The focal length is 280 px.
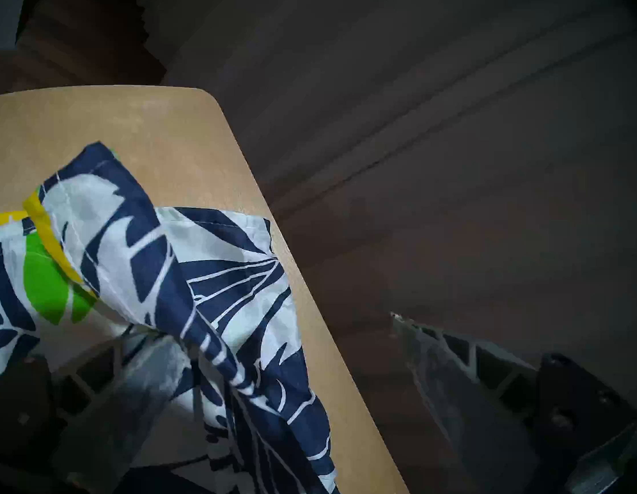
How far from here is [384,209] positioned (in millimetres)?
766

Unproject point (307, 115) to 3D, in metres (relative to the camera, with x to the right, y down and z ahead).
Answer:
(-0.028, -0.383, 0.792)

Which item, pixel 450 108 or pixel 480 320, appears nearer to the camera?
pixel 450 108

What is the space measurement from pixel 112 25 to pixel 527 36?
5.094ft

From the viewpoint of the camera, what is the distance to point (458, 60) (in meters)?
0.559

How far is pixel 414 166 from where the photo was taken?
0.690 meters

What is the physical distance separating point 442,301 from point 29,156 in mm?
844

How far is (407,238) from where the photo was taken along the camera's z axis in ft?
2.496

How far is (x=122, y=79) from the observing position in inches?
37.74

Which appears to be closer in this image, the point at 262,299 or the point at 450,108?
the point at 262,299

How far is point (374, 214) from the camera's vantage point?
2.578 feet

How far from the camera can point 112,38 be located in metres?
0.955

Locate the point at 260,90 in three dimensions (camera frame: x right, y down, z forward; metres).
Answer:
(-0.183, -0.502, 0.850)

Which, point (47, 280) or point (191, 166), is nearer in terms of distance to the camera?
point (47, 280)

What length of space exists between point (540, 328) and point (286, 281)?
731 millimetres

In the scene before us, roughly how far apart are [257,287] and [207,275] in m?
0.041

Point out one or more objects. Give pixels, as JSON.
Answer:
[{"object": "print fabric", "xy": [118, 241]}]

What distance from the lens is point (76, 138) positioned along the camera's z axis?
6.37 inches
